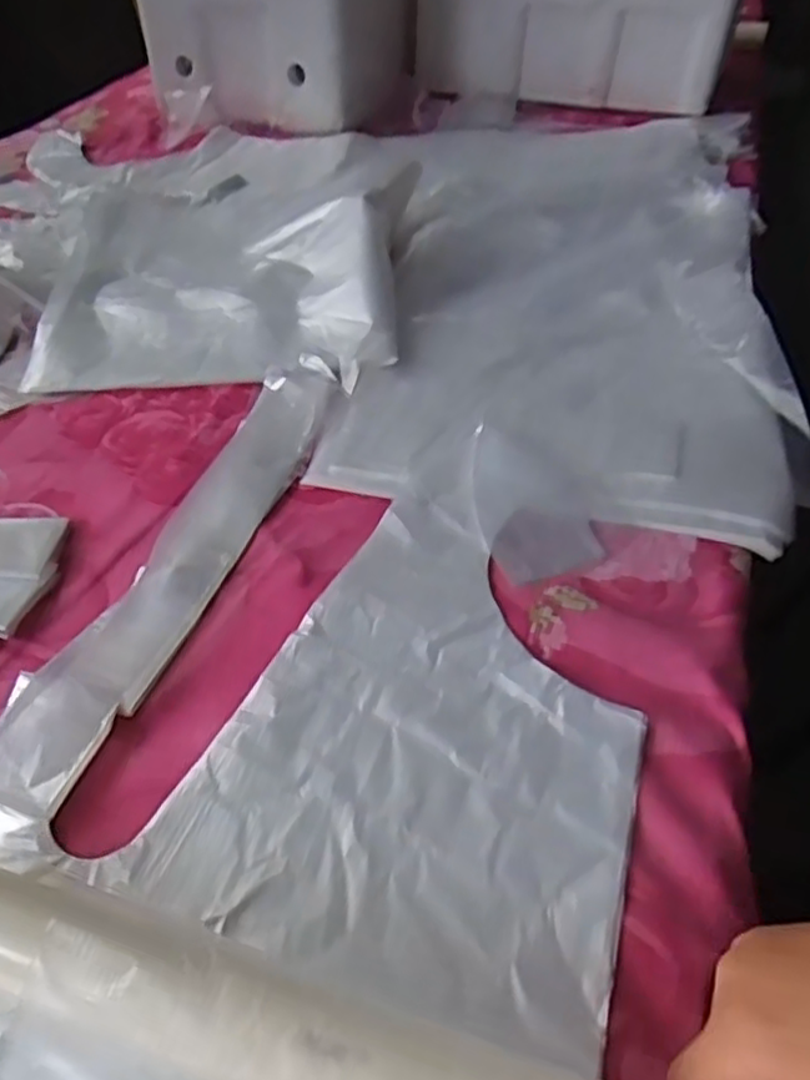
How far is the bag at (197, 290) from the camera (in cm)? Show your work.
Opposite edges: (23, 388), (416, 164)
Real size ≈ 41.4 cm
Size in the image = sqrt((416 - 23)^2 + (388 - 164)^2) = 452 px
Focal length ≈ 790 px
Depth = focal length * real size / size in the image = 790 * 41.4 / 452 = 72.4 cm
